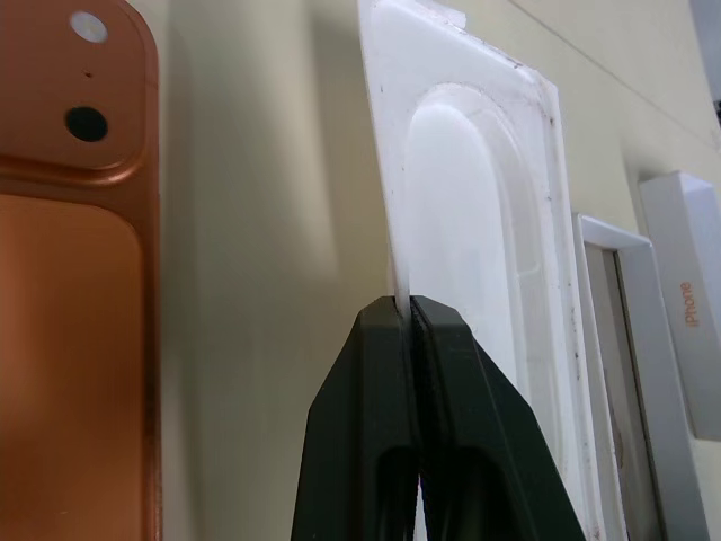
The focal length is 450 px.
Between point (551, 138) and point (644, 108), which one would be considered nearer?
point (551, 138)

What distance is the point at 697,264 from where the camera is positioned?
0.309 metres

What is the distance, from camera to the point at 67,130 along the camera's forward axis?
0.292 ft

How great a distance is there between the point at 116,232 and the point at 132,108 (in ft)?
0.095

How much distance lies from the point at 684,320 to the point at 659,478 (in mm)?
111

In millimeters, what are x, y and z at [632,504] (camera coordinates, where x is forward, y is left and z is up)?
(255, -158, -135)

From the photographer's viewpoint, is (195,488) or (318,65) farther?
(318,65)

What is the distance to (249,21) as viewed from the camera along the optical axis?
144 millimetres

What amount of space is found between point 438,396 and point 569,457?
0.384 ft

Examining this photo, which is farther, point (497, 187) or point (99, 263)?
point (497, 187)

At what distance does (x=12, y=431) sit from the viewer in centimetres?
7.6

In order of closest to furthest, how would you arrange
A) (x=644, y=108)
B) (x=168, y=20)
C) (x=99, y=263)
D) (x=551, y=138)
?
(x=99, y=263)
(x=168, y=20)
(x=551, y=138)
(x=644, y=108)

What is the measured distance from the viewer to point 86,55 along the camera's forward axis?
0.094 meters

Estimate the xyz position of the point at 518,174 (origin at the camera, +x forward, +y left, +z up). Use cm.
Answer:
(16.3, -5.8, 3.6)

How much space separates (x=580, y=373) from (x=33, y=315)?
0.161 metres

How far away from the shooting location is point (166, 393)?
0.106 meters

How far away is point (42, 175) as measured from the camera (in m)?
0.086

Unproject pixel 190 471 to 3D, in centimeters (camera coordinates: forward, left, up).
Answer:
(10.7, 4.1, -4.8)

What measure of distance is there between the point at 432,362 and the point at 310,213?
0.086 meters

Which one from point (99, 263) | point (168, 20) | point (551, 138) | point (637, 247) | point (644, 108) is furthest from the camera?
point (644, 108)

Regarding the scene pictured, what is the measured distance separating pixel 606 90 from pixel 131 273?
37.5cm

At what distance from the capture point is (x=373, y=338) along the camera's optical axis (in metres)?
0.074

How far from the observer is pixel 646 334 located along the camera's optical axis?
28.3 cm
